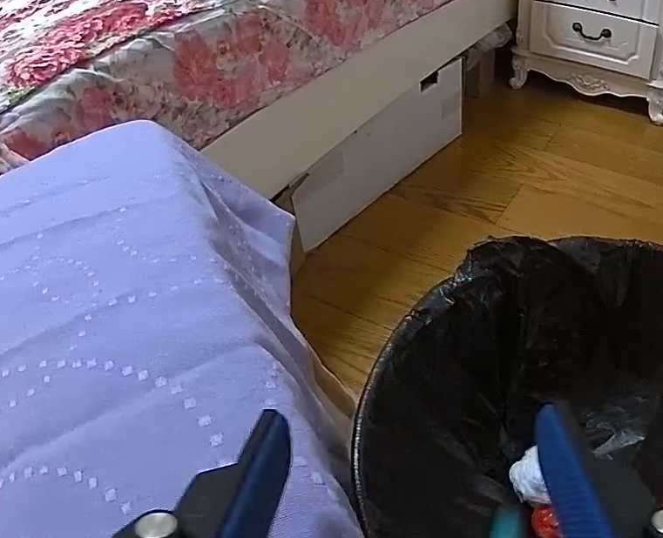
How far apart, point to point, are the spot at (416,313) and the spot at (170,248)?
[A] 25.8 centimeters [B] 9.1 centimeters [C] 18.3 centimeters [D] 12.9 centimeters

D

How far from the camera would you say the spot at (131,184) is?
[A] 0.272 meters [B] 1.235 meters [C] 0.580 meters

A

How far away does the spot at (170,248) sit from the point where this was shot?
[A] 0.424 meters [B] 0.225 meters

B

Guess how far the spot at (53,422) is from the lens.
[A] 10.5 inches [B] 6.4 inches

B

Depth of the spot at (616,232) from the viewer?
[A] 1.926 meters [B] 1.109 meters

B

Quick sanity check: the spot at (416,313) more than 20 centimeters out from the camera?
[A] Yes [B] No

A

